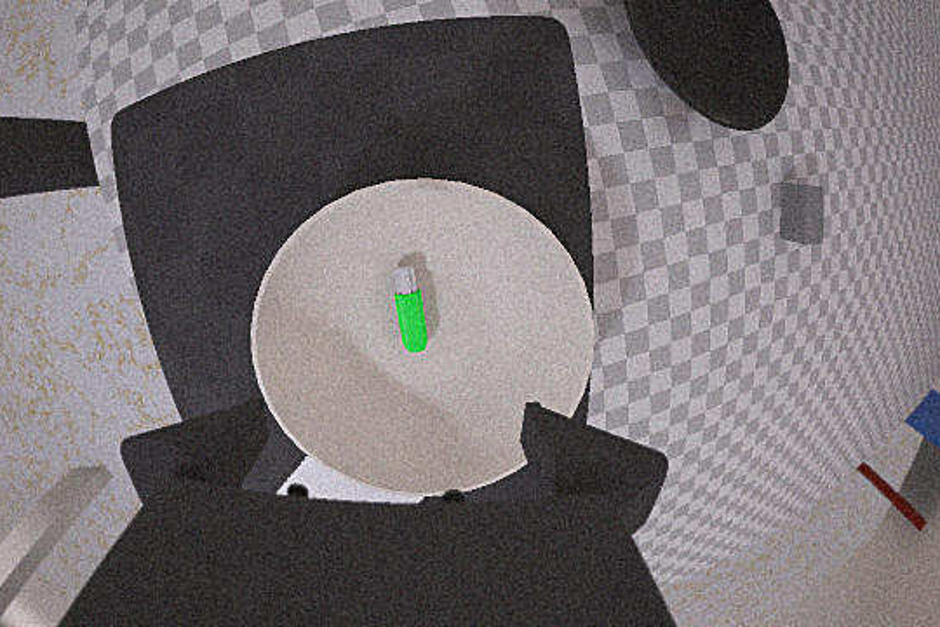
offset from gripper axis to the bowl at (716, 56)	Right: 23cm, up: 20cm.
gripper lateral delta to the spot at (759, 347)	Right: 32cm.
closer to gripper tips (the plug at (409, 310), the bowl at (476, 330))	The plug.
